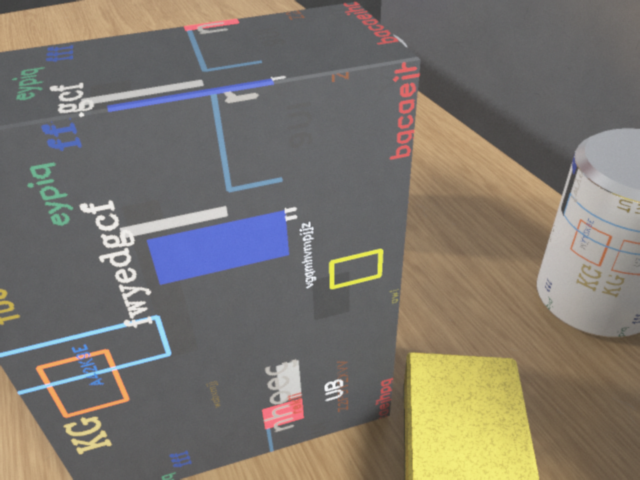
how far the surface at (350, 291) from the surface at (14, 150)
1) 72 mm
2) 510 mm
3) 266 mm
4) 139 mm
4
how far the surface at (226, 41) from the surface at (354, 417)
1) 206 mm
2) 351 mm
1
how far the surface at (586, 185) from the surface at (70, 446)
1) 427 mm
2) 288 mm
2
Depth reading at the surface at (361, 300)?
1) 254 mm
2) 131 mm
1
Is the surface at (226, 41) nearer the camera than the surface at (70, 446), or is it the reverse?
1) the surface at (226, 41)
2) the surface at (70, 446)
1
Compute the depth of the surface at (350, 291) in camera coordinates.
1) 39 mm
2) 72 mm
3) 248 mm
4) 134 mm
3
